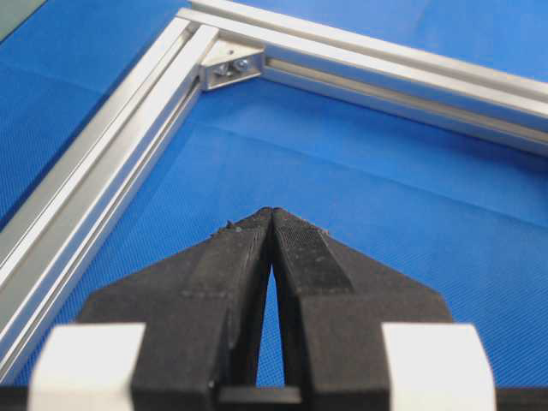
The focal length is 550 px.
Q1. how far away is the point at 149,51 from the camera in this shot
A1. 33 centimetres.

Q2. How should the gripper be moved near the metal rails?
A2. Slowly, without bumping into them

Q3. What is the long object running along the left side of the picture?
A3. A silver metal rail with grooves

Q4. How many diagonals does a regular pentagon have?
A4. Five

Q5. Estimate the extra distance from the camera to the point at 469,193 compared with the point at 134,390.
A5. 23 centimetres.

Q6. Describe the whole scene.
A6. Two silver metal rails meet at a corner near the top left, framing a bright blue surface with nothing lying on it. A small metal bracket sits in the inside corner. The dark fingers of a gripper, with white parts on either side, reach in from the bottom.

Q7. quick check: the point at 477,238 or the metal corner bracket at 229,65 closer to cam?
A7. The point at 477,238.

